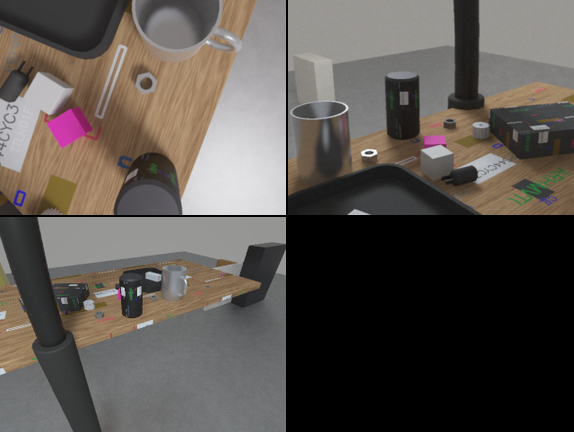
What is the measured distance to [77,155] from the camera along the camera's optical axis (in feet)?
1.307

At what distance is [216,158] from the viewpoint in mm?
1287

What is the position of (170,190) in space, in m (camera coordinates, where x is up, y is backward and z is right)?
(-0.078, -0.270, 0.025)

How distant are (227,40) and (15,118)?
295 millimetres

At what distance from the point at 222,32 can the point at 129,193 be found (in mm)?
179

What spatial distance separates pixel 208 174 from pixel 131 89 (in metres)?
1.013

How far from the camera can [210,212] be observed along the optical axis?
1.305m

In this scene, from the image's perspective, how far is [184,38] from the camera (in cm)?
37.4

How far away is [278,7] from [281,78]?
0.308m

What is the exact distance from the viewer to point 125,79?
387 millimetres

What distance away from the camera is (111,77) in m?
0.388

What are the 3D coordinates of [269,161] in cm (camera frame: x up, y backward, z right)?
(-24.3, -127.1, 56.9)

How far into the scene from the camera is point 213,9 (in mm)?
300

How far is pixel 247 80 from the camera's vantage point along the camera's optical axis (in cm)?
125.5

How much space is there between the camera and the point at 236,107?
126.6 centimetres

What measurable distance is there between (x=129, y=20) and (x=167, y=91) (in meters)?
0.106

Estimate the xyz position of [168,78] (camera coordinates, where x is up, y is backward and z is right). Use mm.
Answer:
(39, -383, 34)

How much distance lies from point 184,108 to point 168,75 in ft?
0.163
